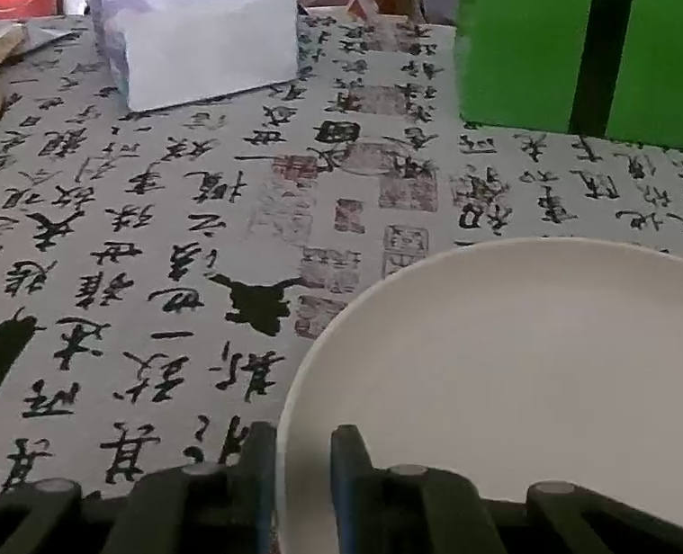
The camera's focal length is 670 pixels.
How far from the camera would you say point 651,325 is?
22 centimetres
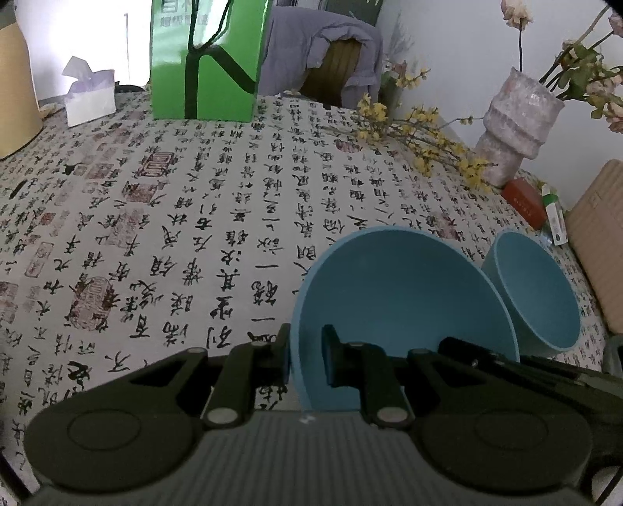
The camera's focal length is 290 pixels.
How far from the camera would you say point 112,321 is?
20 centimetres
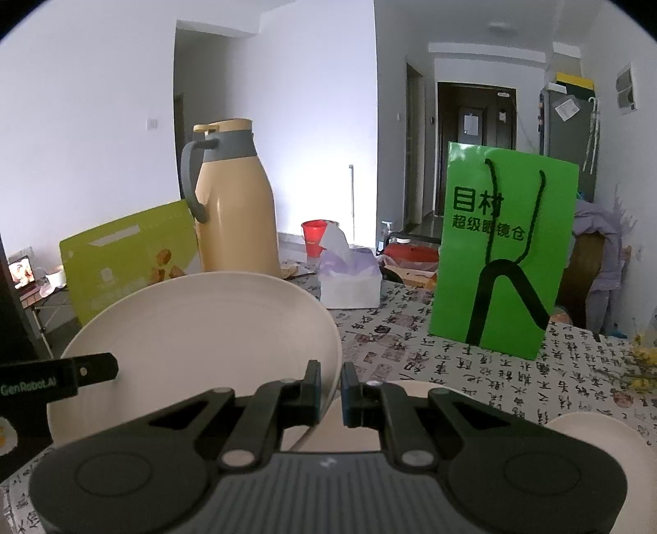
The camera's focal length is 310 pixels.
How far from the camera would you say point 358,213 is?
285 centimetres
